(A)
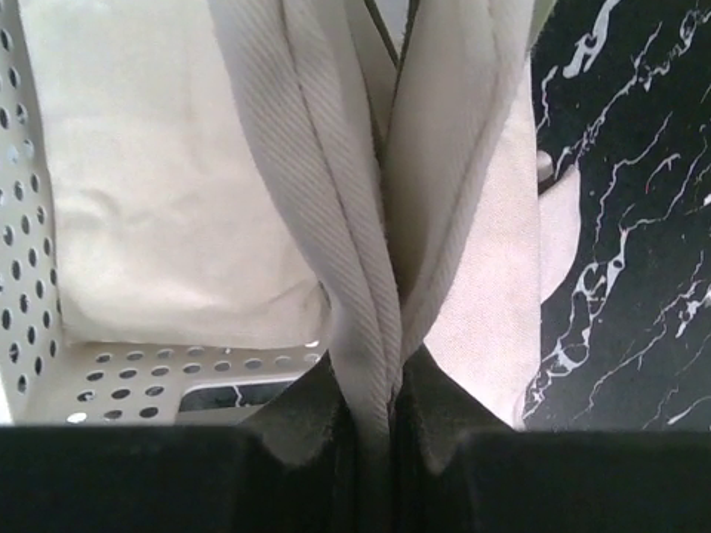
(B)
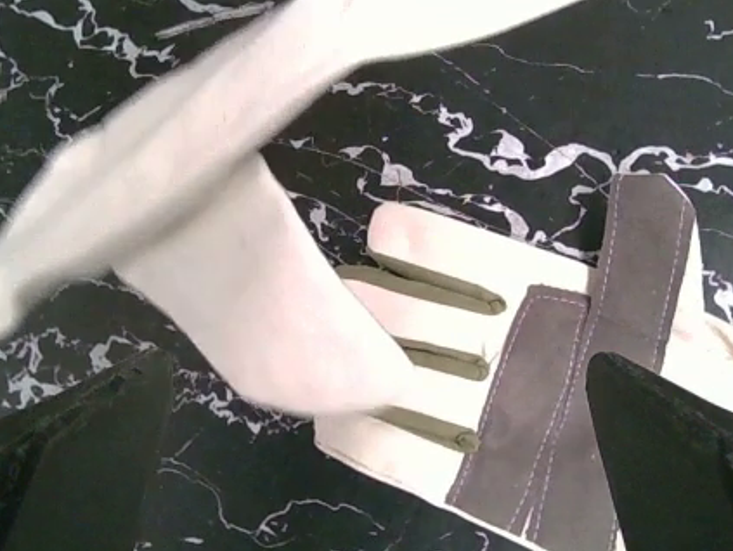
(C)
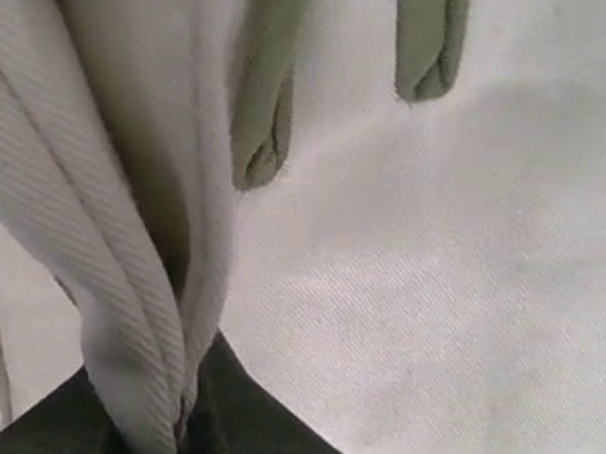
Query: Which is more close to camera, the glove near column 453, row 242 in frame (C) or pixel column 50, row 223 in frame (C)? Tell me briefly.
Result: Going with pixel column 50, row 223 in frame (C).
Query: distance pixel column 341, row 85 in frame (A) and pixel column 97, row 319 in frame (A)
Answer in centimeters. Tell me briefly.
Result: Around 24.1 cm, point to point.
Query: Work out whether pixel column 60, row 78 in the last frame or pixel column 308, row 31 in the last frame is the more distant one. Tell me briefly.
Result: pixel column 308, row 31 in the last frame
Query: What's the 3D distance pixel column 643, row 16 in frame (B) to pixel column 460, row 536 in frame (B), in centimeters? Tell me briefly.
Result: It's about 28.3 cm.
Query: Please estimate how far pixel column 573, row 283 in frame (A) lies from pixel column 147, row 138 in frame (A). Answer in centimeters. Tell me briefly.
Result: About 24.8 cm apart.
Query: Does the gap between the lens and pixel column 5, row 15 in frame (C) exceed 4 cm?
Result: yes
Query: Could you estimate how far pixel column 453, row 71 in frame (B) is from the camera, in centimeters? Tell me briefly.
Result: The camera is 37.6 cm from pixel column 453, row 71 in frame (B).
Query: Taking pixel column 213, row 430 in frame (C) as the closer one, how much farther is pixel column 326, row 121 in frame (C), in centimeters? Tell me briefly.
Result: Around 6.9 cm deeper.
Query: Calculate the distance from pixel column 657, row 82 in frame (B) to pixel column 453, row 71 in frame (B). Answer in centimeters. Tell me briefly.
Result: That's roughly 10.7 cm.
